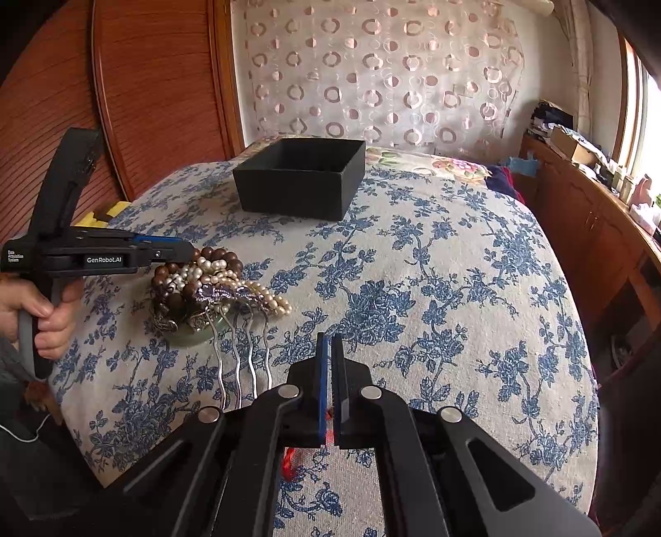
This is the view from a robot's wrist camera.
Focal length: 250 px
3D distance between the spot at pixel column 127, row 217 and the spot at pixel column 398, row 293 (mm): 439
3D distance between the spot at pixel column 425, row 221 and the spot at pixel column 395, row 200 (mm): 53
3D distance between the spot at pixel column 383, row 411 and the spot at pixel column 230, row 196 (mm): 343
the spot at pixel column 463, row 129 depth value (mm): 1552
the spot at pixel column 425, row 221 depth (from camera) (mm): 267
